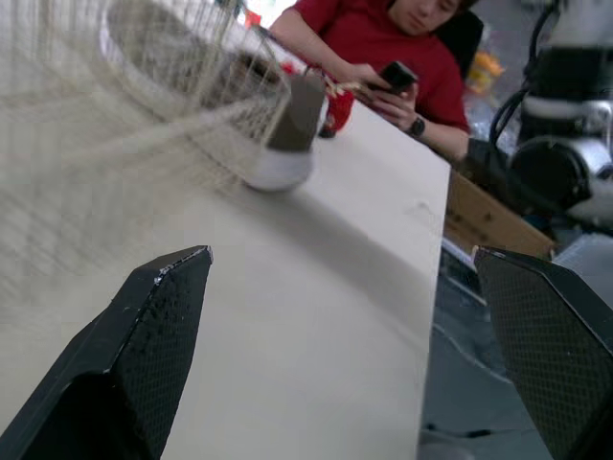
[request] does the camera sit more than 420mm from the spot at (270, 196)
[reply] Nope.
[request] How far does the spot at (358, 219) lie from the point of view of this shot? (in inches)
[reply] Around 15.3in.
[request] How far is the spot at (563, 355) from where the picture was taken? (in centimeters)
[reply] Around 6.7cm.
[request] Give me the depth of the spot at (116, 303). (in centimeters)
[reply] Around 6.6cm.
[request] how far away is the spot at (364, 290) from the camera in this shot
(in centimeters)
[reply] Around 31.3cm.
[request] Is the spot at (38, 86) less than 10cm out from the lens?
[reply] Nope.
